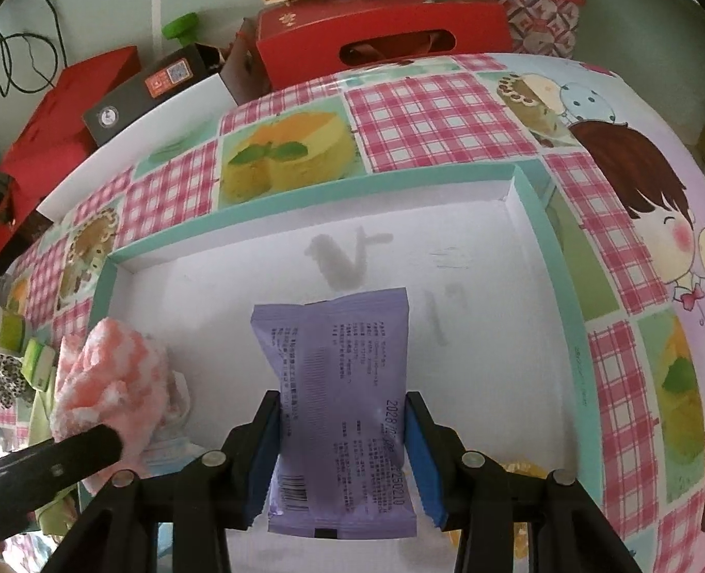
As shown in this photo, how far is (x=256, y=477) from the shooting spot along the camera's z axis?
0.236 feet

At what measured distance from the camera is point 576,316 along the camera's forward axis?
0.370ft

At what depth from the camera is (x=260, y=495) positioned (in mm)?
72

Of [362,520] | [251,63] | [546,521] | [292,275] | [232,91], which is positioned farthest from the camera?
[251,63]

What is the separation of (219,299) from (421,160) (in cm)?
16.0

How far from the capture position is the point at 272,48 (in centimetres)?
29.7

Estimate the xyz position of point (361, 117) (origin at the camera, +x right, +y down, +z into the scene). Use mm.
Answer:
(8, -137, 231)

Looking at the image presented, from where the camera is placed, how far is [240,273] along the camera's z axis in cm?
18.9

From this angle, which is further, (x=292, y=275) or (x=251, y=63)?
(x=251, y=63)

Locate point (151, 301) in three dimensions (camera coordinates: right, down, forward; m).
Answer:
(-0.146, 0.008, 0.198)

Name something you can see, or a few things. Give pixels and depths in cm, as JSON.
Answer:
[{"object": "box floor", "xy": [487, 313], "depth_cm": 14.8}, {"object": "purple packet", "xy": [338, 406], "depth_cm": 10.5}, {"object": "cloth", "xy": [106, 380], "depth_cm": 10.7}]

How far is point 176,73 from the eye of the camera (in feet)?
0.898

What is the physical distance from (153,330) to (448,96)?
29.4 cm

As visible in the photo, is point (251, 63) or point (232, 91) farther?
point (251, 63)

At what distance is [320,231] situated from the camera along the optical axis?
0.189 m

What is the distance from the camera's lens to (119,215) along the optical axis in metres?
0.263

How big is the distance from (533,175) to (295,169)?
0.167m

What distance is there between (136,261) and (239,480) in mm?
209
